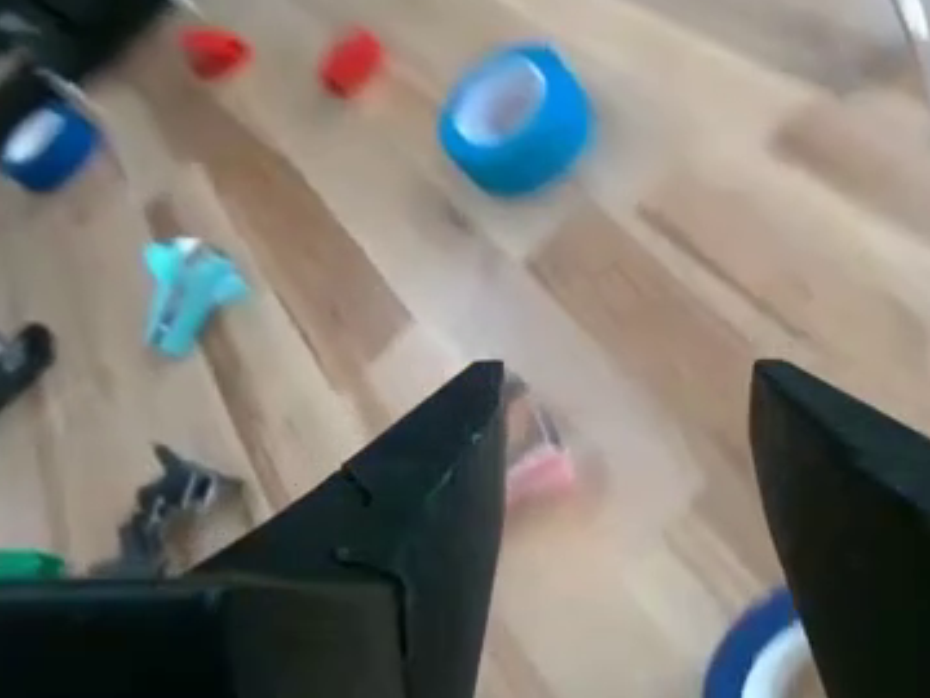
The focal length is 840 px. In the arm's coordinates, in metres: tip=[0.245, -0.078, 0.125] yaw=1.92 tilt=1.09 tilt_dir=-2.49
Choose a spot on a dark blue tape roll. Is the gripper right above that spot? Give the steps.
Dark blue tape roll: at (771, 613)
Where the gripper would land: (877, 631)
Error right in the image ≈ -0.021 m
Error up in the image ≈ 0.003 m
Image right, in the arm's axes = (cos(yaw), sin(yaw)) = (cos(1.92), sin(1.92)) = (-0.342, 0.940)
Image up, in the arm's axes = (-sin(yaw), cos(yaw)) = (-0.940, -0.342)
Move = error right * image right + error up * image up = -0.021 * (-0.342, 0.940) + 0.003 * (-0.940, -0.342) = (0.004, -0.021) m
Goal = tip + move = (0.245, -0.078) + (0.004, -0.021) = (0.249, -0.099) m
Distance to move = sqrt(0.004^2 + (-0.021)^2) = 0.021 m
Lined up (within 0.02 m)? 0.021 >= 0.02, so no
